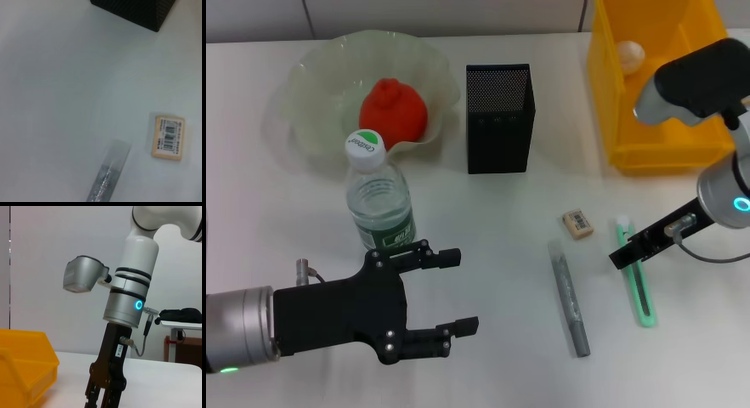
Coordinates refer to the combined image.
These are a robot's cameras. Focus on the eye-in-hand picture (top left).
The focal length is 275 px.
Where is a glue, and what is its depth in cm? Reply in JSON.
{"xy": [107, 179], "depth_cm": 21.1}
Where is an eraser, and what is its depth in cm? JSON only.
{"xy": [168, 137], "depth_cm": 20.6}
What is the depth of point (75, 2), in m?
0.266
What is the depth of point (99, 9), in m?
0.260
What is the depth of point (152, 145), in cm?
21.7
